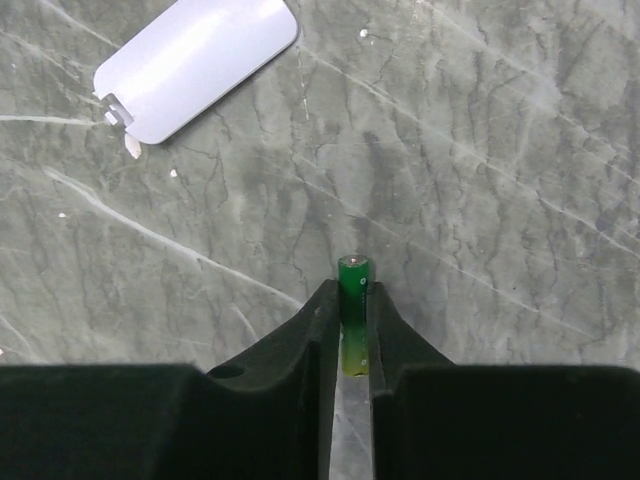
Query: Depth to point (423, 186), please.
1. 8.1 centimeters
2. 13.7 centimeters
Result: 2
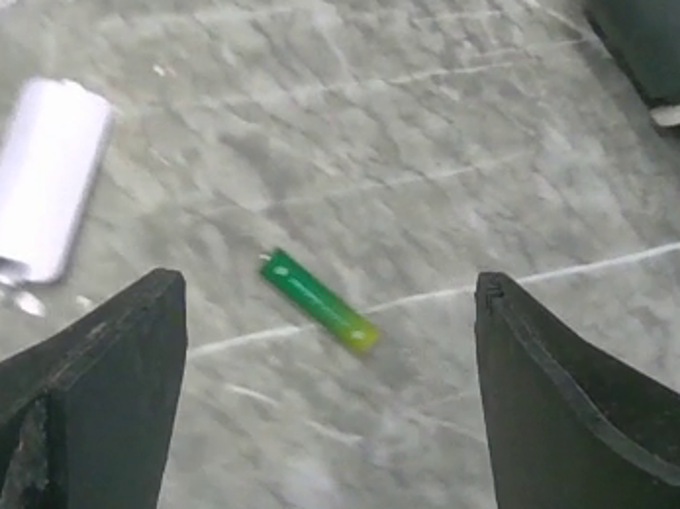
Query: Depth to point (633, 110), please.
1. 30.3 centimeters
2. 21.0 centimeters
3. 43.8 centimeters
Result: 1
